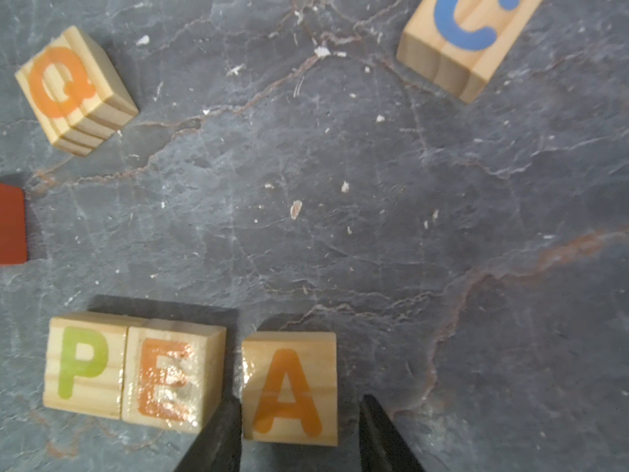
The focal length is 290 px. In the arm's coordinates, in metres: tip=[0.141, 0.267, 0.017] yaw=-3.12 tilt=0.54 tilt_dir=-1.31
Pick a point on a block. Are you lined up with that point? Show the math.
Block: pixel (289, 361)
Going straight down, the gripper lands at: (303, 419)
Offset right in the image ≈ -0.004 m
Offset up in the image ≈ 0.019 m
Image right, in the arm's axes = (cos(yaw), sin(yaw)) = (cos(-3.12), sin(-3.12)) = (-1.000, -0.022)
Image up, in the arm's axes = (-sin(yaw), cos(yaw)) = (0.022, -1.000)
Move = offset right × image right + offset up × image up = -0.004 × (-1.000, -0.022) + 0.019 × (0.022, -1.000) = (0.004, -0.019) m
Target = tip + move = (0.141, 0.267) + (0.004, -0.019) = (0.145, 0.248) m
Distance to move = √(0.004² + (-0.019)²) = 0.019 m
Lined up (within 0.02 m)? 0.019 < 0.02, so yes
